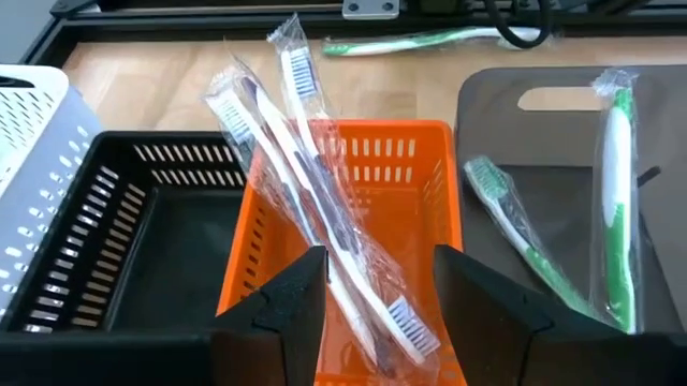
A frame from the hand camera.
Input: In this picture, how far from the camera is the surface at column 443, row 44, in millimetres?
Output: 307 mm
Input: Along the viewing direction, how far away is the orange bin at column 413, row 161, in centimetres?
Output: 22.0 cm
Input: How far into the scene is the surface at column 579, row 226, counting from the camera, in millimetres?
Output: 219 mm
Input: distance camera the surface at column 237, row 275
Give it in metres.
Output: 0.169 m
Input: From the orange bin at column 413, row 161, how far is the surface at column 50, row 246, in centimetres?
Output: 21.2 cm
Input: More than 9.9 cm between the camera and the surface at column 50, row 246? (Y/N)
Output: Y
